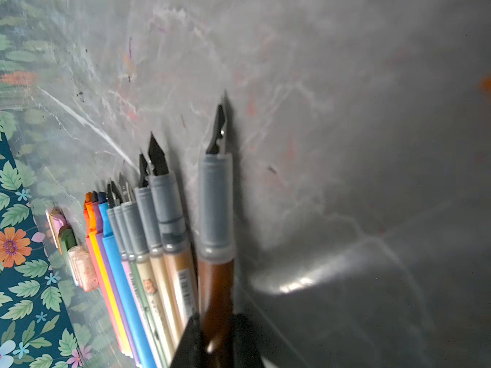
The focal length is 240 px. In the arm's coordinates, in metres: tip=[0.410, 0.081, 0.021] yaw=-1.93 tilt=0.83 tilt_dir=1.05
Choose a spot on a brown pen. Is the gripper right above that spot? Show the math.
Brown pen: pixel (215, 279)
Where the gripper would land: (229, 313)
Offset right in the picture ≈ 0.005 m (as if seen from straight overhead; perspective puts the point's pixel left of the landing spot)
Offset up in the picture ≈ 0.026 m
Picture right, in the arm's axes = (cos(yaw), sin(yaw)) = (cos(-1.93), sin(-1.93)) = (-0.352, -0.936)
Picture up, in the arm's axes = (-sin(yaw), cos(yaw)) = (0.936, -0.352)
Move = offset right × picture right + offset up × picture up = 0.005 × (-0.352, -0.936) + 0.026 × (0.936, -0.352) = (0.023, -0.014) m
New position = tip + move = (0.410, 0.081) + (0.023, -0.014) = (0.433, 0.067) m
Distance to move = √(0.023² + (-0.014)²) = 0.027 m
Lined up (within 0.02 m)? 0.027 ≥ 0.02, so no
